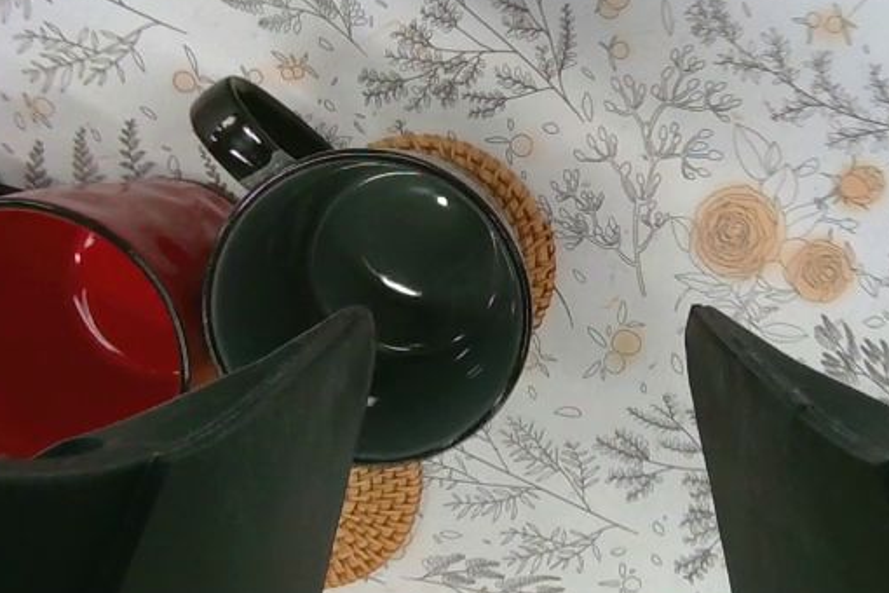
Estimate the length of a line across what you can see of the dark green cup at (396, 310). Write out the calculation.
Physical span: about 8.8 cm
Opposite edges: (219, 236), (521, 363)
Apparent span = sqrt((521 - 219)^2 + (363 - 236)^2) = 328 px
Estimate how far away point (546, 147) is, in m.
0.278
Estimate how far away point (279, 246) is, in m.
0.225
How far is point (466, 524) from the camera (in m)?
0.299
